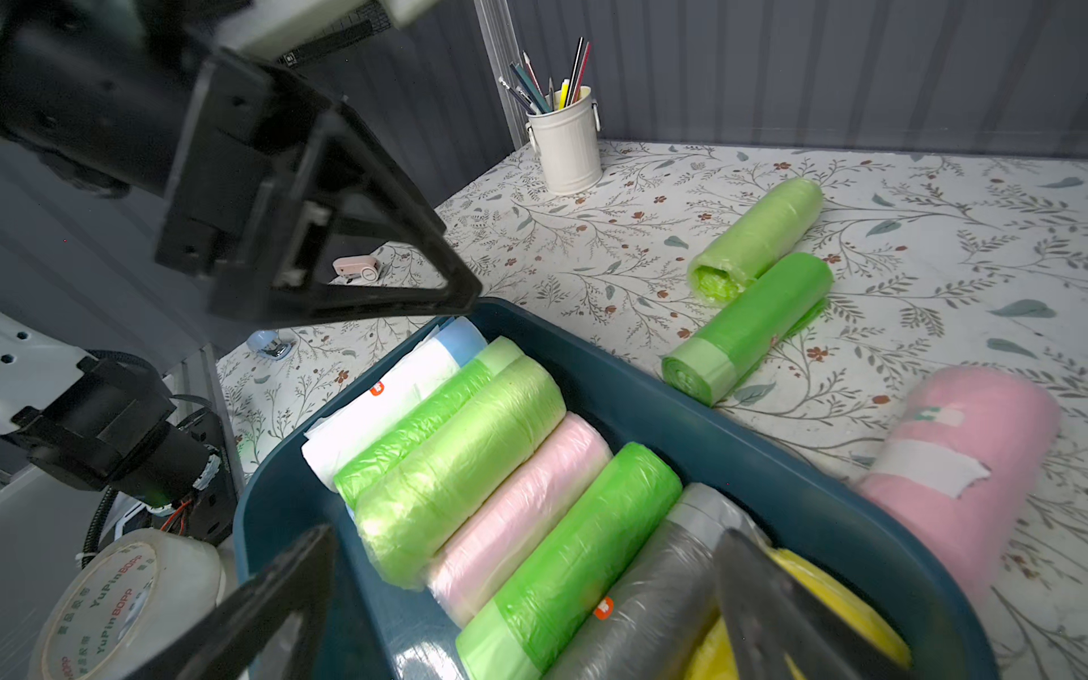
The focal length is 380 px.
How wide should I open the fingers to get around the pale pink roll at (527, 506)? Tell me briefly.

About 1.5 inches.

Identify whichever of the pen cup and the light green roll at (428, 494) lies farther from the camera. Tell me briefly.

Probably the pen cup.

